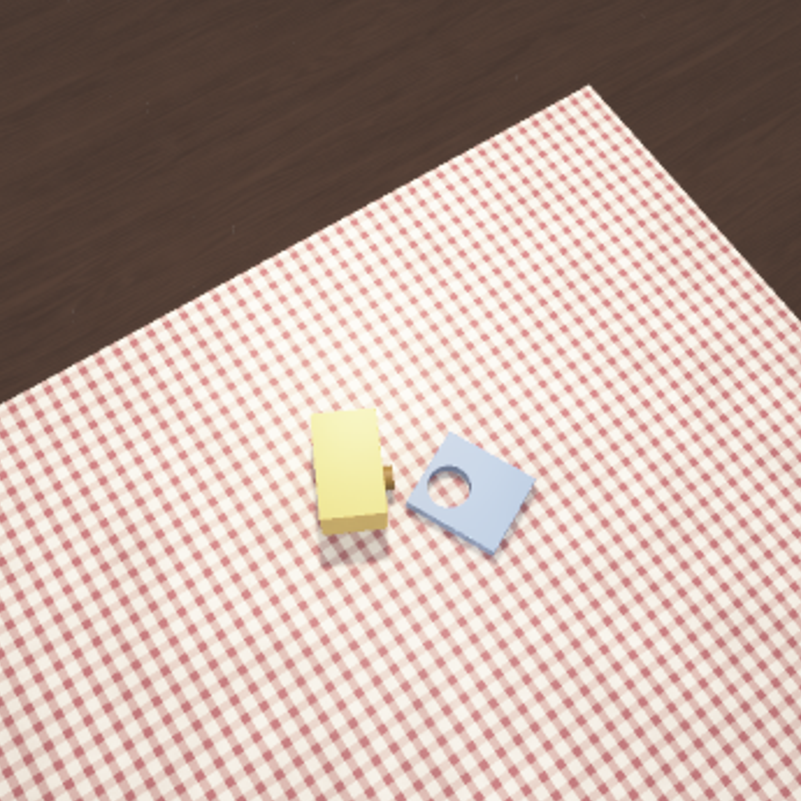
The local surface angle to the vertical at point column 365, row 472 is 90 deg.
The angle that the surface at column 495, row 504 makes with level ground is 0 deg.
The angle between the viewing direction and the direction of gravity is 23 deg.
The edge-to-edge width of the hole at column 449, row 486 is 0.039 m.
